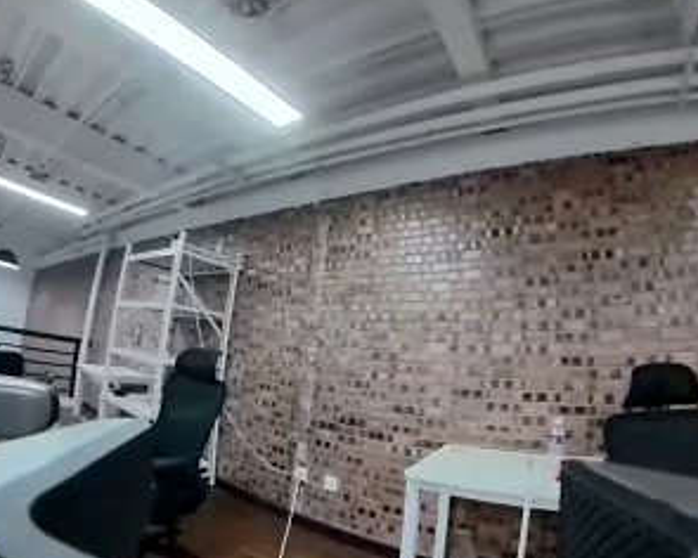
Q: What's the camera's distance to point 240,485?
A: Relative to the camera, point 240,485 sits at a depth of 7.8 feet.
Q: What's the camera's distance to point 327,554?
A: Relative to the camera, point 327,554 sits at a depth of 5.7 feet.
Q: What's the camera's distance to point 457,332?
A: Relative to the camera, point 457,332 sits at a depth of 6.1 feet.
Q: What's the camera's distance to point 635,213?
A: Relative to the camera, point 635,213 sits at a depth of 4.9 feet.
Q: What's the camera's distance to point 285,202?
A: Relative to the camera, point 285,202 sits at a depth of 9.1 feet.
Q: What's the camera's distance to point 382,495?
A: Relative to the camera, point 382,495 sits at a depth of 6.1 feet.
